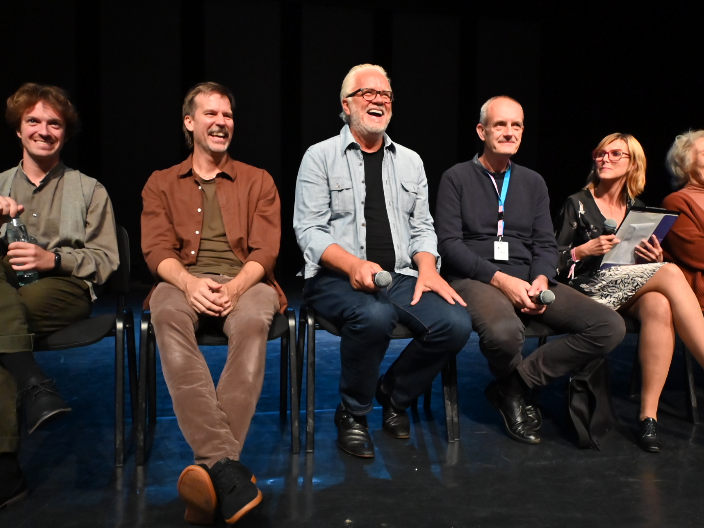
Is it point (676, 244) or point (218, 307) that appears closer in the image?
point (218, 307)

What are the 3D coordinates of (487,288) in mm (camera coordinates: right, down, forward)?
(533, 97, 2445)

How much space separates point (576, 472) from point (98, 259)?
1877mm

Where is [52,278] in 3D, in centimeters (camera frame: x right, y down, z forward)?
(-105, 5, 220)

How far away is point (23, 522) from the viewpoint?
1.75 metres

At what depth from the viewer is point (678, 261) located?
2847 millimetres

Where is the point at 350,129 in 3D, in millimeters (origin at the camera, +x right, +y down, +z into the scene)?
(-5, -549, 2555)

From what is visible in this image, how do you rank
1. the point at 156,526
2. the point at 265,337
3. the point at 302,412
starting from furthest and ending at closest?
the point at 302,412 → the point at 265,337 → the point at 156,526

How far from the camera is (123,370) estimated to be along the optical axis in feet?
7.11

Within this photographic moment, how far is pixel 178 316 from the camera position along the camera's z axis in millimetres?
2073

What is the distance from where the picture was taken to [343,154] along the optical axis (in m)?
2.49

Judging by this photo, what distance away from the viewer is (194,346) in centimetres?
204

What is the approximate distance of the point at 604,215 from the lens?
2.84m

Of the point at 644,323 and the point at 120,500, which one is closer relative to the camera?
the point at 120,500

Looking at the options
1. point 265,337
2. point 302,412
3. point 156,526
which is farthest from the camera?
point 302,412

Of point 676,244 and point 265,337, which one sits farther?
point 676,244

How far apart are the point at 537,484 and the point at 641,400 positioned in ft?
2.27

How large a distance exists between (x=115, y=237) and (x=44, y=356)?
1491 mm

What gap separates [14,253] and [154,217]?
49 cm

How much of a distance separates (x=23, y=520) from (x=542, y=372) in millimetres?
1781

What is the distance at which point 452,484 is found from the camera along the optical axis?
6.59 ft

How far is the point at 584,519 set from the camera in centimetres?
178

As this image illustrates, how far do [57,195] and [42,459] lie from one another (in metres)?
0.97
